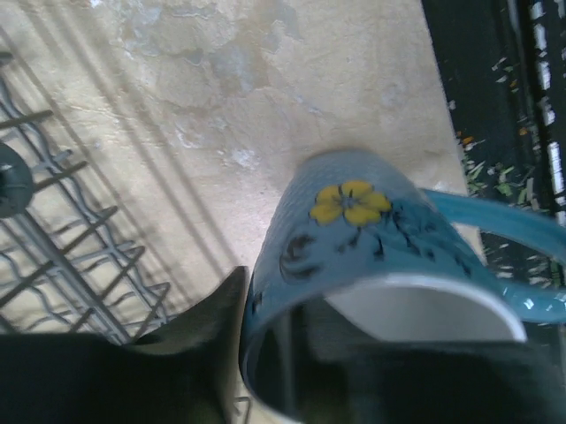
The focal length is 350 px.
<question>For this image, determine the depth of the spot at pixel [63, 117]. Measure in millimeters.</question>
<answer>184</answer>
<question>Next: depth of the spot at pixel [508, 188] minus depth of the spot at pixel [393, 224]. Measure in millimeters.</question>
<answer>86</answer>
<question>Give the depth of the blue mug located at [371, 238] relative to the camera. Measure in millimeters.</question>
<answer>91</answer>
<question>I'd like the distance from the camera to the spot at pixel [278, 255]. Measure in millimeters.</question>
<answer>103</answer>
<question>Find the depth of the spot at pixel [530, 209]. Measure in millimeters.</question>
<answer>187</answer>
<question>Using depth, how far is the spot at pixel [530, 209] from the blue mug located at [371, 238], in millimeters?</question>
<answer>147</answer>
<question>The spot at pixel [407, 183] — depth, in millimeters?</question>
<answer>131</answer>
